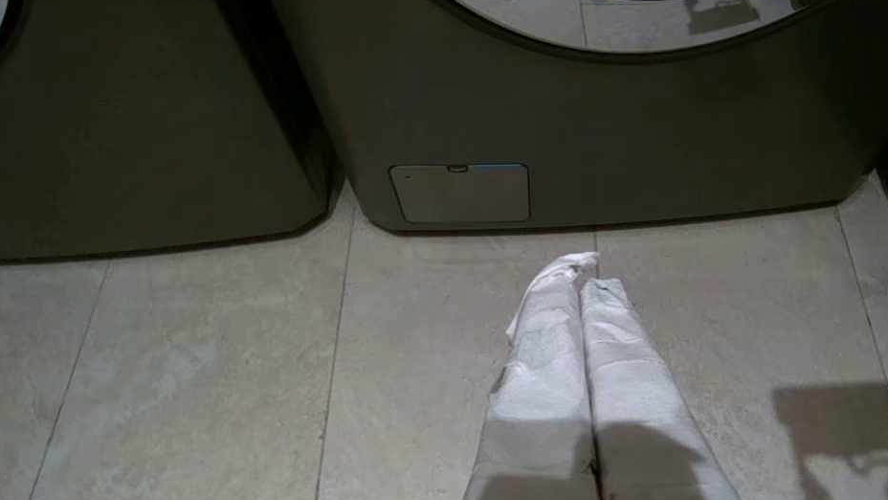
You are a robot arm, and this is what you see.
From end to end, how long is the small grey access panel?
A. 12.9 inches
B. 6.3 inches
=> B
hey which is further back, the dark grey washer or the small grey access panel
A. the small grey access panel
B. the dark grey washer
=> A
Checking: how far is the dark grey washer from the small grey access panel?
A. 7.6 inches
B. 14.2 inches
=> A
